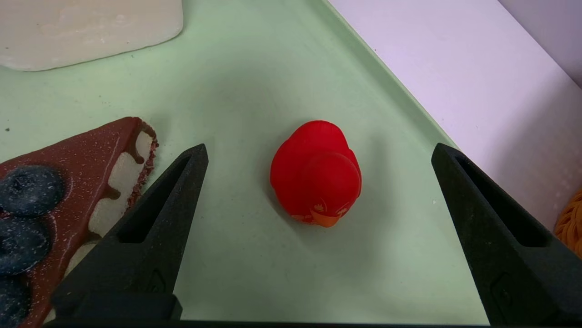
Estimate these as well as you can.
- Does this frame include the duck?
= Yes
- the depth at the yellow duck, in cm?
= No yellow duck visible
